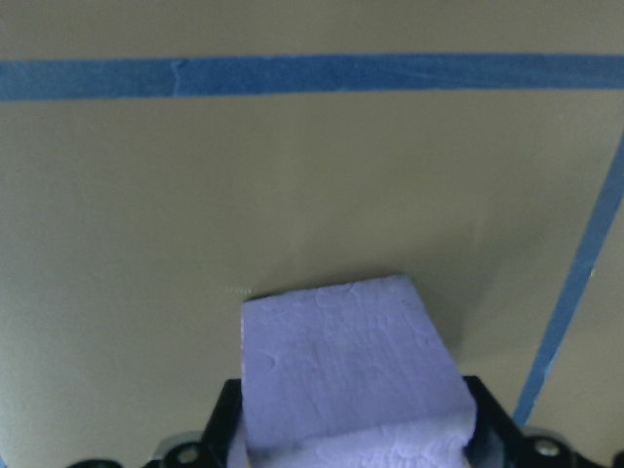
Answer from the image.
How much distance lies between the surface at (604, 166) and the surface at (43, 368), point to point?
218 mm.

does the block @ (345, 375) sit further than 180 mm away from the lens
No.

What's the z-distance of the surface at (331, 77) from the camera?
128 mm.

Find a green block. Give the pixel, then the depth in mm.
There isn't a green block in this view.

